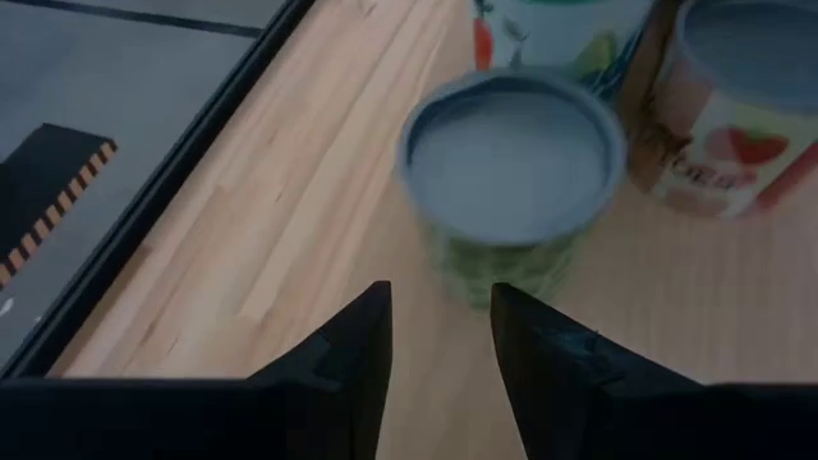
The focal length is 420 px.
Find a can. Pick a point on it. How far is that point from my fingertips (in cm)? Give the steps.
Where the fingertips would meet: at (450, 306), depth ≈ 11.0 cm
Can: at (513, 146), depth ≈ 12.5 cm
Forward = object depth − fingertip depth = 12.5 − 11.0 = 1.5 cm
Right of the fingertips ≈ 2.1 cm
Down from the fingertips ≈ -4.6 cm
Straight-line distance = √(forward² + right² + down²) = √(1.5² + 2.1² + (-4.6)²) = 5.3 cm
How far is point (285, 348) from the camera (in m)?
0.314
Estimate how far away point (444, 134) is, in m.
0.131
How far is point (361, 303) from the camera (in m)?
0.090
